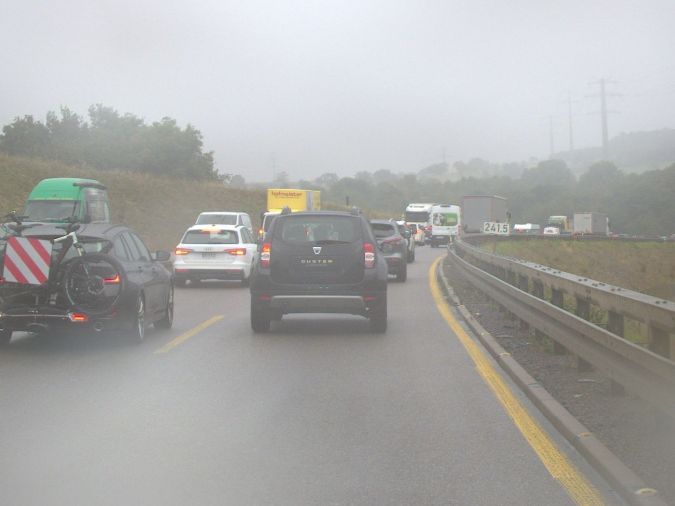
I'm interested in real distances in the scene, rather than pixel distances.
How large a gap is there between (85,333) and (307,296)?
3.81 m

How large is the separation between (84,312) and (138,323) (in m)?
0.62

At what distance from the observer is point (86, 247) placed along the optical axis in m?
17.1

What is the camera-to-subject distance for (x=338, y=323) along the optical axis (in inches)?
791

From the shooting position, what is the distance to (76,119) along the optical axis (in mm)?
17013

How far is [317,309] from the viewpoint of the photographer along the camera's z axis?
20.2 meters

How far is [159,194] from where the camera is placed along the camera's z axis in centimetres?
1727

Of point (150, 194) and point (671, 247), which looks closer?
point (671, 247)

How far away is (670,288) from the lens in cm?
675

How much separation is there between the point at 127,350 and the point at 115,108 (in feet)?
8.53

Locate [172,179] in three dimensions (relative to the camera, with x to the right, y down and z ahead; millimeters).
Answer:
(-1776, -786, 17179)

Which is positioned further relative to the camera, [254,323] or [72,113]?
[254,323]

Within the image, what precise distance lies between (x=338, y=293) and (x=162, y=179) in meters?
3.62

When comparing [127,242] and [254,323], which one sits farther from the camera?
[254,323]

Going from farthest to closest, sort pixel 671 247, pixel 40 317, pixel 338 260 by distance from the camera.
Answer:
1. pixel 338 260
2. pixel 40 317
3. pixel 671 247

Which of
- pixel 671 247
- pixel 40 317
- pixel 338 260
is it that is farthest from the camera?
pixel 338 260

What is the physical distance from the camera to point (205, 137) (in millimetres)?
17291

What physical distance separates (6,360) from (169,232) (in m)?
2.19

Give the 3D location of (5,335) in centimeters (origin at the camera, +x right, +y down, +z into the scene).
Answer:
(-352, 86, 1694)

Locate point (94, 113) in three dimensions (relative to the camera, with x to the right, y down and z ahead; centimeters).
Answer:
(-261, -148, 1707)

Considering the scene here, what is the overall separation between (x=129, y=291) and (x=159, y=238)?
0.66 meters

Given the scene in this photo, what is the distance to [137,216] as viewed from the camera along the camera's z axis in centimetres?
1722

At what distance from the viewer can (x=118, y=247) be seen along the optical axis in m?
17.2
